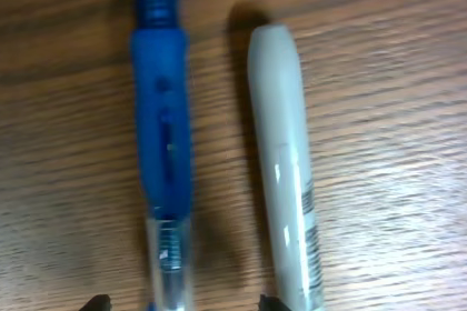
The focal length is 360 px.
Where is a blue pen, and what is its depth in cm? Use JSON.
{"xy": [159, 37], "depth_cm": 7.1}
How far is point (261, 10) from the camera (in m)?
0.077
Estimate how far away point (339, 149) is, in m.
0.089
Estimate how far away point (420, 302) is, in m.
0.107
